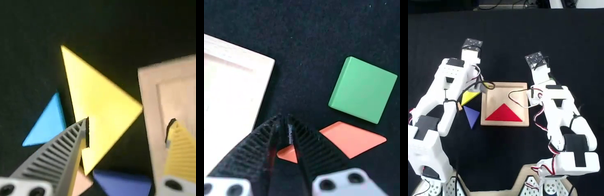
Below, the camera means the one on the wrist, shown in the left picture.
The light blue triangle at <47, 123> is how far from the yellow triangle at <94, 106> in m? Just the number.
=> 0.038
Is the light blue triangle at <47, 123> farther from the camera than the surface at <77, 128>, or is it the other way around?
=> light blue triangle at <47, 123>
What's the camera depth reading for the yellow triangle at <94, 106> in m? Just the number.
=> 0.137
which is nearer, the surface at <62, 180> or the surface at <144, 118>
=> surface at <62, 180>
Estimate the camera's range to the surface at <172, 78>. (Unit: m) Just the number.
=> 0.129
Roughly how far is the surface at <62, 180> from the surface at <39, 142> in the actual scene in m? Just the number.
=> 0.071
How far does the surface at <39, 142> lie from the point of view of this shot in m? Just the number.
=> 0.143
